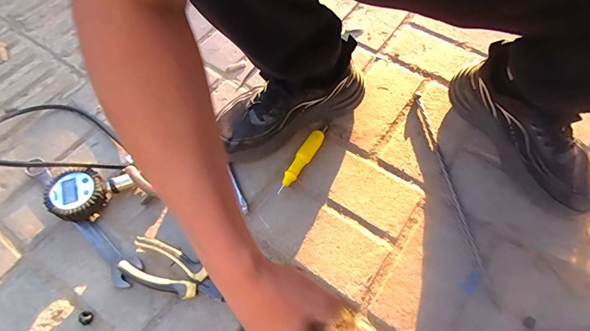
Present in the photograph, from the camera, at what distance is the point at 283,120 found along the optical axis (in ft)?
1.753

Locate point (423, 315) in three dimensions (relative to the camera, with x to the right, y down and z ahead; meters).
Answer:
(0.159, 0.184, 0.452)

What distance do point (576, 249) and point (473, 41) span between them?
387mm

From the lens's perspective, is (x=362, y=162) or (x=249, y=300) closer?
(x=249, y=300)

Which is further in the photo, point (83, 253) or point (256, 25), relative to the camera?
point (83, 253)

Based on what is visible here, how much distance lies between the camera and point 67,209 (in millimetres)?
496

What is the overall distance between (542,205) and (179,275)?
19.89 inches

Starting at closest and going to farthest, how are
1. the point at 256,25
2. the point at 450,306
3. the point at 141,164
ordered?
the point at 141,164 < the point at 256,25 < the point at 450,306

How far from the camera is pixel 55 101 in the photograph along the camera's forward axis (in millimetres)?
636

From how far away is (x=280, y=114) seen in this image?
1.734 ft

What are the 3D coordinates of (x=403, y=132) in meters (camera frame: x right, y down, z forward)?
(0.174, -0.053, 0.580)

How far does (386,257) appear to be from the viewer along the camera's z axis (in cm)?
48.5

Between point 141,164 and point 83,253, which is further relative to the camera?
point 83,253

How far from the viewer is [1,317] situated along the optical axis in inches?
18.43

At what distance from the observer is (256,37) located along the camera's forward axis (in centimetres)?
37.1

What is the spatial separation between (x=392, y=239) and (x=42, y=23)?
772 millimetres

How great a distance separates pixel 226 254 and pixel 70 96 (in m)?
0.532

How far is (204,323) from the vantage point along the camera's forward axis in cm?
45.9

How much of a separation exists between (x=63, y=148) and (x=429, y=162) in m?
0.574

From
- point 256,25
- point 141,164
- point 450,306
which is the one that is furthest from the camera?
point 450,306

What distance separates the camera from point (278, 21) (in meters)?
0.380

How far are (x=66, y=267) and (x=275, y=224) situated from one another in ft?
0.932

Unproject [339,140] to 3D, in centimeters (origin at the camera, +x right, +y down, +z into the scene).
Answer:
(7.1, -4.0, 57.8)
